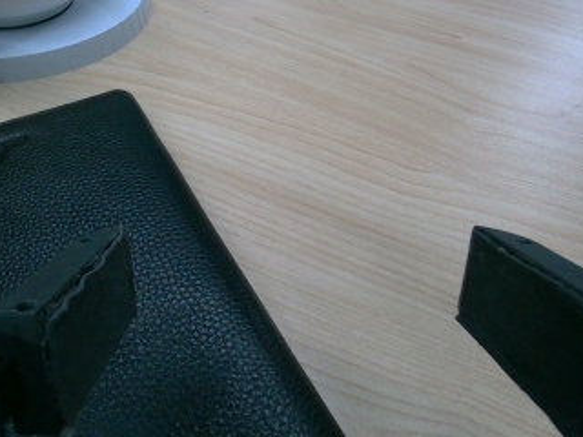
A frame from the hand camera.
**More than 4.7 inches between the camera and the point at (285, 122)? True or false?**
true

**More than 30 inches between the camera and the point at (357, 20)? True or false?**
false

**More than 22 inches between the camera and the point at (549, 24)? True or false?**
false

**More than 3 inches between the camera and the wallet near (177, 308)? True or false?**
true

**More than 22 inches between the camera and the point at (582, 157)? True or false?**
false

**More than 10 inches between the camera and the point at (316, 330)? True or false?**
false

